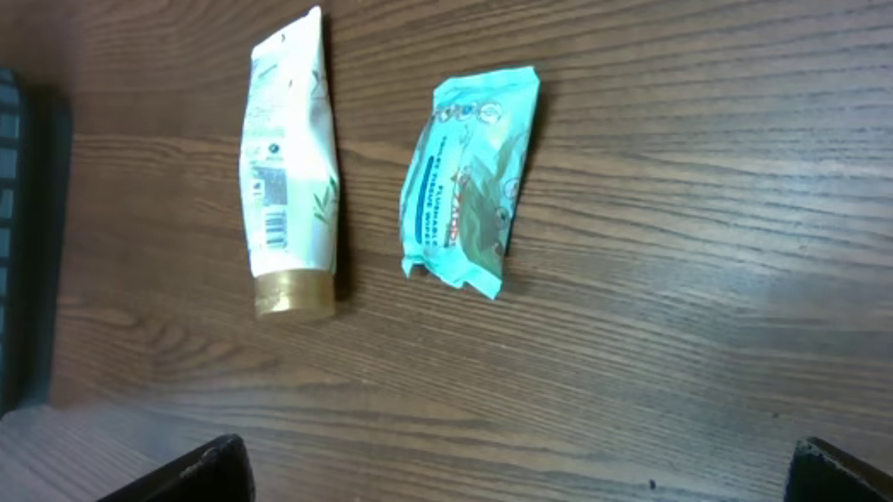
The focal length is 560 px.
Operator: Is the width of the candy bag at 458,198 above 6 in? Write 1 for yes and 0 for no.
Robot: 0
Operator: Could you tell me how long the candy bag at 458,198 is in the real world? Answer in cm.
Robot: Around 12.0 cm
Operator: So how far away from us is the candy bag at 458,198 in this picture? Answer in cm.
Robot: Around 29.0 cm
